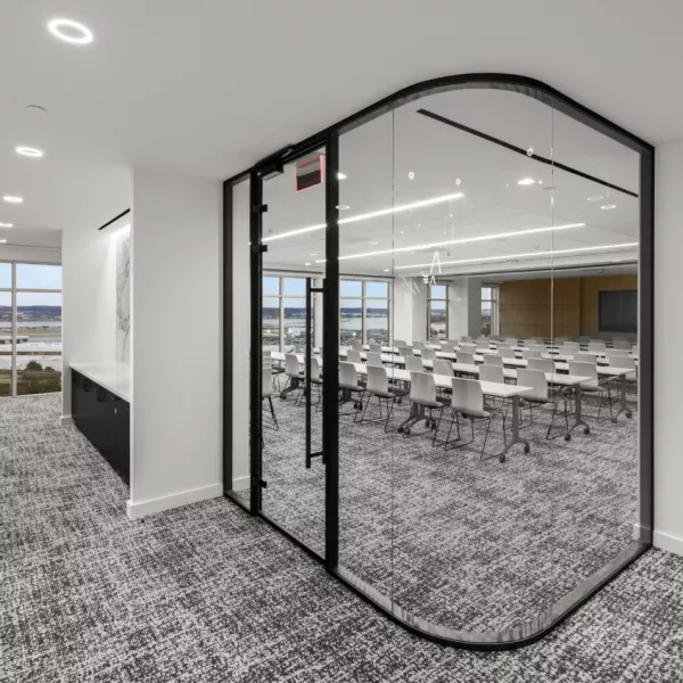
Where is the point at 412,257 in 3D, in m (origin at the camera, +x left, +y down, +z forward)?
(-0.38, -0.44, 2.60)

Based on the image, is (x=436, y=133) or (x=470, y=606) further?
(x=436, y=133)

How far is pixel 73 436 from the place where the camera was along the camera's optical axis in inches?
242

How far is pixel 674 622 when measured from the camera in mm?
2393

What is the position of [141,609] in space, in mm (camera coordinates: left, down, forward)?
(1023, 1372, 2520)

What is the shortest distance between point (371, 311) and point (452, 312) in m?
0.46

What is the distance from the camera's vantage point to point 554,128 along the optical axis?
2.79 m

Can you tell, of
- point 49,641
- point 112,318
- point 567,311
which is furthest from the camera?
point 112,318

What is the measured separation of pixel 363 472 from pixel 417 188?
6.03 ft

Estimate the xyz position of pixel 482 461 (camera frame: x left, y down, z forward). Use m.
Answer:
(-0.81, 0.69, 2.83)

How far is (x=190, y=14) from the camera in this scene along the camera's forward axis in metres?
1.76

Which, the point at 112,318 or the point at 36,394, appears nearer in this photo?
the point at 112,318

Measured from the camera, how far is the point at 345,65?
2.15m

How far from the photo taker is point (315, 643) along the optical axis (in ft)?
7.34

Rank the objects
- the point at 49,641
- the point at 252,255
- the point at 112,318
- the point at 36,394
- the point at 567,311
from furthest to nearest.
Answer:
the point at 36,394 > the point at 112,318 > the point at 252,255 > the point at 567,311 > the point at 49,641

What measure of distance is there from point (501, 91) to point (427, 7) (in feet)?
2.62

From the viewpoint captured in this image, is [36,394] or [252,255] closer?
[252,255]

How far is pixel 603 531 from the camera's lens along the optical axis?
3184 millimetres

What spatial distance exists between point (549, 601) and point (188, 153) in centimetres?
346

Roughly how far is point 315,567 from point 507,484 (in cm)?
122

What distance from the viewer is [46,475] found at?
464cm

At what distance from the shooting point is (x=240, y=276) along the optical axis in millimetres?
4051

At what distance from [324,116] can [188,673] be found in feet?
9.11
